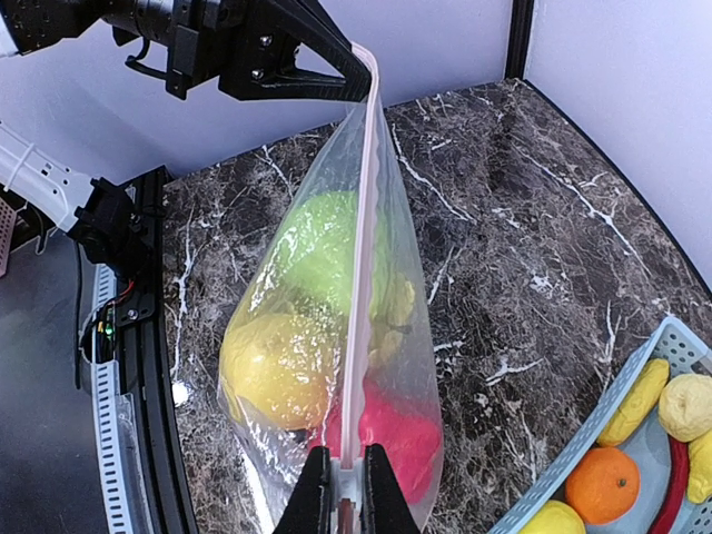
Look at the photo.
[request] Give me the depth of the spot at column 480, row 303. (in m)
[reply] 0.415 meters, roughly.
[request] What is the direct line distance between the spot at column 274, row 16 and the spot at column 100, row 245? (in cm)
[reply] That's roughly 37.0 centimeters.
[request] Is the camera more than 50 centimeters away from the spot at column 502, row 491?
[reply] no
